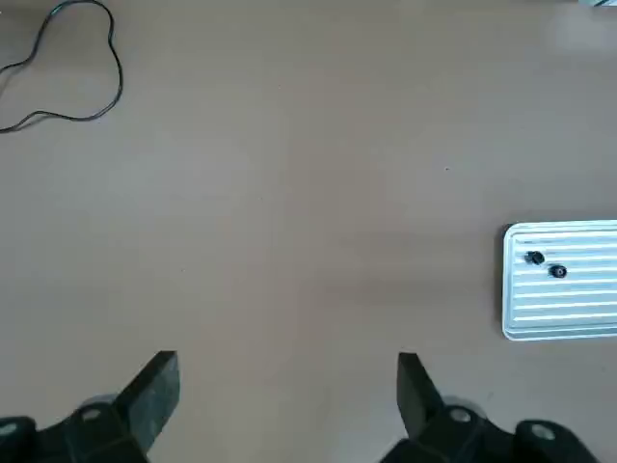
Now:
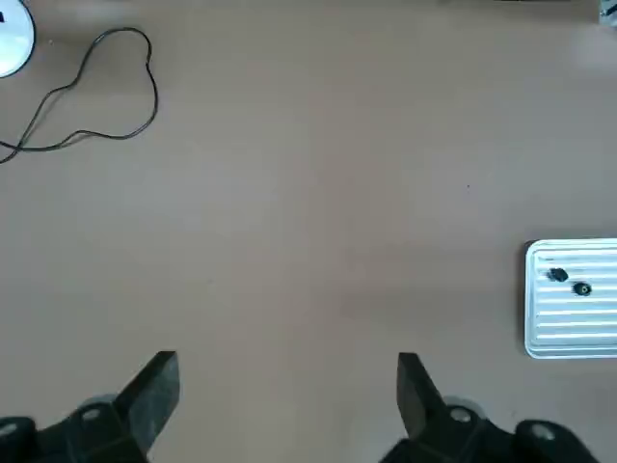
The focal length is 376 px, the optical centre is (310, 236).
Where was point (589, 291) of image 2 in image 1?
[565, 274]
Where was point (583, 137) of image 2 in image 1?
[561, 119]
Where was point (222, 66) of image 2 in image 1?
[190, 43]
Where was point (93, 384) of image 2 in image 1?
[61, 378]
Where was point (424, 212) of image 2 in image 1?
[402, 196]
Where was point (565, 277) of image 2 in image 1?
[542, 260]
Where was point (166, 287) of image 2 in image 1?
[136, 277]
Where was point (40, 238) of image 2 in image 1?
out of view
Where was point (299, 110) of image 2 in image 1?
[272, 90]
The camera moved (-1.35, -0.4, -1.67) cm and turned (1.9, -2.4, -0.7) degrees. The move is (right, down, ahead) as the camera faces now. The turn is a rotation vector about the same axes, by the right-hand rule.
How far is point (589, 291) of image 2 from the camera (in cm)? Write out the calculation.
Same point in image 1: (565, 274)
Lens distortion: small
Corrected for the turn = (565, 274) rotated by (-1.9, 2.4, 0.7) degrees = (589, 291)
Shift in x = 589 - 589 = 0 px, too small to triangulate
Estimated depth ≈ 61.2 cm
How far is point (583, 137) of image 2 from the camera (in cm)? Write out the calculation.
Same point in image 1: (561, 119)
Lens distortion: small
Corrected for the turn = (561, 119) rotated by (-1.9, 2.4, 0.7) degrees = (583, 133)
Shift in y = 133 - 137 = -4 px, too small to triangulate
Estimated depth ≈ 61.1 cm
